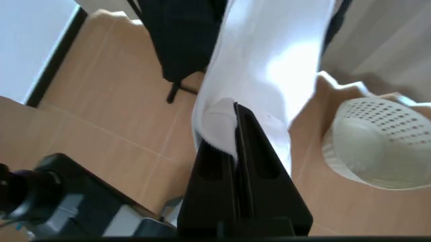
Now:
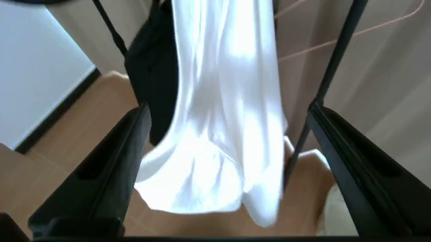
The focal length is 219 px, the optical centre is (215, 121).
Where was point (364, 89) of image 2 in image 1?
[385, 0]
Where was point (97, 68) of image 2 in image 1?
[82, 8]
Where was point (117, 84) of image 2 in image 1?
[108, 23]
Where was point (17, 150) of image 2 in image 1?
[28, 104]
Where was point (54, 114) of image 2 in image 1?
[52, 64]
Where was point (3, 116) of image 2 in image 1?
[3, 71]
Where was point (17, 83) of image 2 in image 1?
[3, 32]
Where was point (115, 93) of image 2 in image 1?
[109, 33]
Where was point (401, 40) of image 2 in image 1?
out of view
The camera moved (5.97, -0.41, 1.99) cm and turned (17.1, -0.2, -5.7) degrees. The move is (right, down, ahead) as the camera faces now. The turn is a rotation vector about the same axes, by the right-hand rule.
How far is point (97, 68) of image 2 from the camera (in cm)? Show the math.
Match in image 1: (82, 8)
Lens distortion: small
Corrected for the turn = (82, 8) rotated by (-17.1, 0.2, 5.7) degrees = (104, 71)
Parallax in x = 104 − 97 = 7 px, too small to triangulate
Depth ≈ 187.4 cm
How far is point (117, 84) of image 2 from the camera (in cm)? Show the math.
Match in image 1: (108, 23)
Lens distortion: small
Corrected for the turn = (108, 23) rotated by (-17.1, 0.2, 5.7) degrees = (124, 85)
Parallax in x = 124 − 117 = 7 px, too small to triangulate
Depth ≈ 183.9 cm
